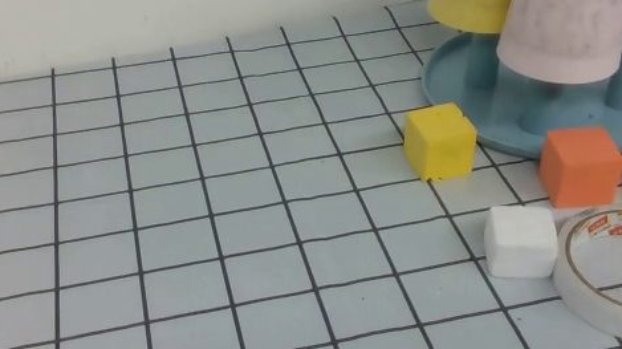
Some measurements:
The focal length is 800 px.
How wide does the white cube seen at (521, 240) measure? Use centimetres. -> 3.8 cm or so.
